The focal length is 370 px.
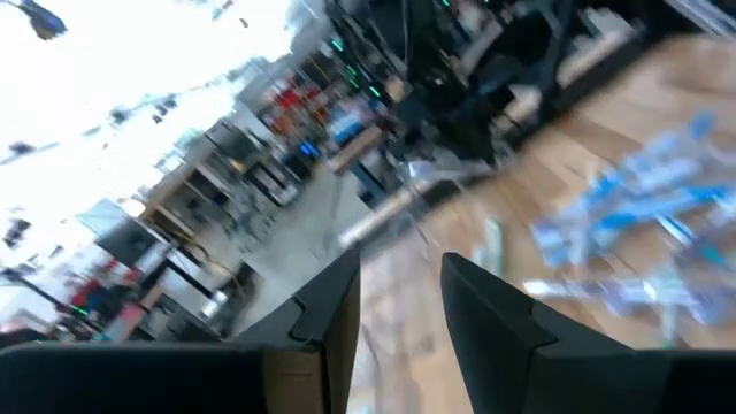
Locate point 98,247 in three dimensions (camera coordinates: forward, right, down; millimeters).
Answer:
(3796, -2804, 387)

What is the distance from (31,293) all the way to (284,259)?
8.041 ft

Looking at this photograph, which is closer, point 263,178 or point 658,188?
point 658,188

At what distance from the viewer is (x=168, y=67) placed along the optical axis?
4.611 metres

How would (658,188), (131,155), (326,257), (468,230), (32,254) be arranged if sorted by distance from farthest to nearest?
1. (131,155)
2. (32,254)
3. (326,257)
4. (468,230)
5. (658,188)

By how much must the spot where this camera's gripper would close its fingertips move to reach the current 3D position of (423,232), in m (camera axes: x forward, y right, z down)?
(0.619, 0.094, 0.025)

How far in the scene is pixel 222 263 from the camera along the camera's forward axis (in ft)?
17.061

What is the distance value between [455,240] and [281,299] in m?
3.132

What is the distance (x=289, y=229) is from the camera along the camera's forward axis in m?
5.086

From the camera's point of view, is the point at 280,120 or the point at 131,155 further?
the point at 280,120

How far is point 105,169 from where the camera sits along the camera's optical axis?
15.092ft

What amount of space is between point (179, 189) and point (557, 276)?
18.265 feet

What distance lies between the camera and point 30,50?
150.80 inches

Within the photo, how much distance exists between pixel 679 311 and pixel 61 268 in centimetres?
505.6

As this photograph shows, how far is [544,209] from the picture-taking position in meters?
0.526

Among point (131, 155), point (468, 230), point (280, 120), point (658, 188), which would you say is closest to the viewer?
point (658, 188)

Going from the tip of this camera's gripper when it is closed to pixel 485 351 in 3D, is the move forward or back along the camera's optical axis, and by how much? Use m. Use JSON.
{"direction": "back", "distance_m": 0.034}

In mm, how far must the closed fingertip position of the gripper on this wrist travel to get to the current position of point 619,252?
379

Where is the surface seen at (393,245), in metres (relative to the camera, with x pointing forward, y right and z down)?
(0.775, 0.048, 0.073)

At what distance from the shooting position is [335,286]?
80 millimetres

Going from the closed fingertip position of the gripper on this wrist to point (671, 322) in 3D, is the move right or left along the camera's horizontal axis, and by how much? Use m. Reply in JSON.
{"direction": "right", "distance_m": 0.241}

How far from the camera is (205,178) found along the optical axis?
5.317m

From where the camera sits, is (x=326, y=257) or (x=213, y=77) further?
(x=213, y=77)

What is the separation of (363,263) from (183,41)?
16.272 feet

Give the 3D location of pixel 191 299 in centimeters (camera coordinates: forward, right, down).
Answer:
(451.1, -218.2, 108.9)

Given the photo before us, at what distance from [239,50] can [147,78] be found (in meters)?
1.182

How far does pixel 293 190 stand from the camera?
19.647 feet
